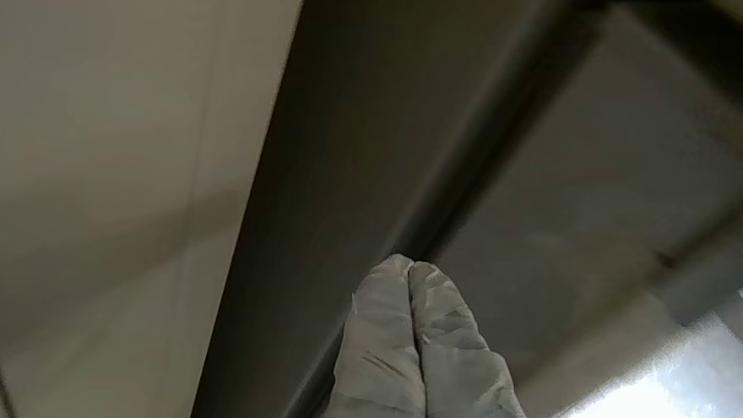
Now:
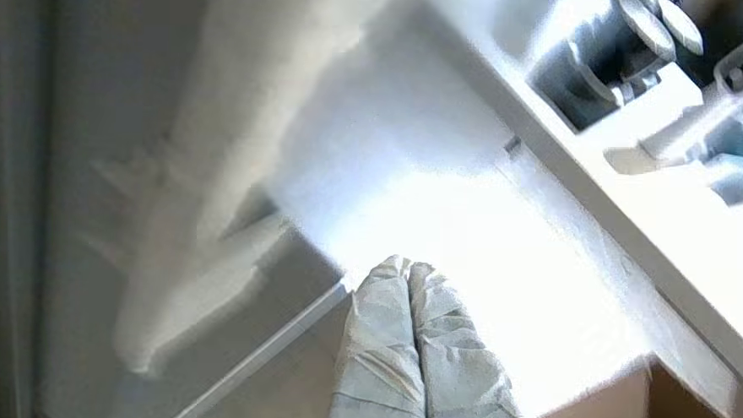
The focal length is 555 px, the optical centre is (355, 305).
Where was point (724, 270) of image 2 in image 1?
out of view
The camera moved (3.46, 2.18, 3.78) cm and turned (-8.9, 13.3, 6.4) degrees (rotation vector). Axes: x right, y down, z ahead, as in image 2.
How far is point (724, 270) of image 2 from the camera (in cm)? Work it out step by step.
Same point in image 1: out of view, so can't triangulate
Depth by eye: about 72.4 cm
